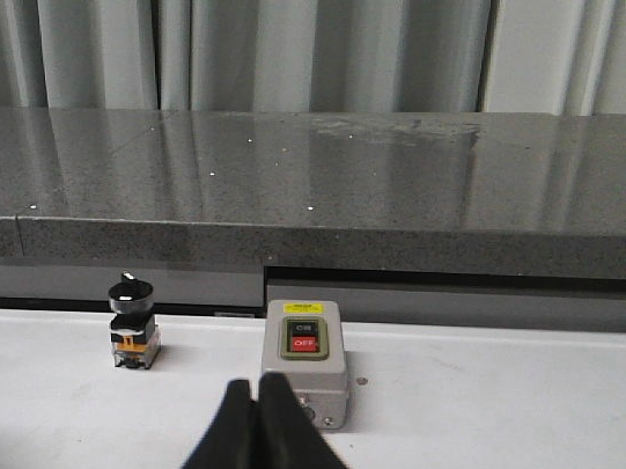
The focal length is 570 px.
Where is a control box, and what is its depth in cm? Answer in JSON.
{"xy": [303, 341], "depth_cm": 40.3}
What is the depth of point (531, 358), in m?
0.474
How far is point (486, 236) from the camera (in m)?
0.473
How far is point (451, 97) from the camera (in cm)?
103.7
